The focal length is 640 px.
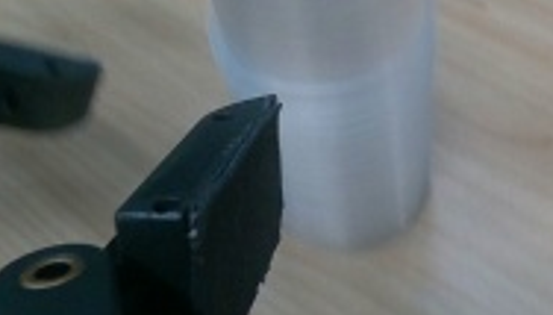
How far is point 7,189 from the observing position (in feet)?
0.998

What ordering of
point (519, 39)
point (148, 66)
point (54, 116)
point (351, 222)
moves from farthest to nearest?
point (148, 66) > point (519, 39) > point (351, 222) > point (54, 116)

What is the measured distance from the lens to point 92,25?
36.2 cm

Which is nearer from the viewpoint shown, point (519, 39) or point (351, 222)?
point (351, 222)

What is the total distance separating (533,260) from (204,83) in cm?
17.7

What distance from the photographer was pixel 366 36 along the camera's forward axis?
0.173m

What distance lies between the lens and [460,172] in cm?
26.8

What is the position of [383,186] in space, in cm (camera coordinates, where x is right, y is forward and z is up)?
(3.8, 22.6, -1.1)

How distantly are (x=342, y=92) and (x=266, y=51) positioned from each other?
2.5 cm

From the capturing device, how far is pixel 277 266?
0.848 ft

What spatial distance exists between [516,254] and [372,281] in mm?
58

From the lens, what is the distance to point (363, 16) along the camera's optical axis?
0.168m

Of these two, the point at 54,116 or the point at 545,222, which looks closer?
the point at 54,116

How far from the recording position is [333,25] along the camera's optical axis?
16.8 centimetres

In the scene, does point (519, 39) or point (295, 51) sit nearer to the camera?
point (295, 51)

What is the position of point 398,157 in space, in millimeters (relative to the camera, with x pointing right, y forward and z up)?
(42, 217, 0)

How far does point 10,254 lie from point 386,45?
0.606 ft

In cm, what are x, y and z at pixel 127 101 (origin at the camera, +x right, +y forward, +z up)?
(-6.9, 32.5, 2.7)

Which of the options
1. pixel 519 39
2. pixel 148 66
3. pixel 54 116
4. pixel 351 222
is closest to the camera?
pixel 54 116

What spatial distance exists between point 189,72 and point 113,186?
0.070 metres

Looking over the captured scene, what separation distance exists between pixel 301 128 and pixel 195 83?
13.8 centimetres

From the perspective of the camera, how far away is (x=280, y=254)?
261mm

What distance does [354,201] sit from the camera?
227 millimetres
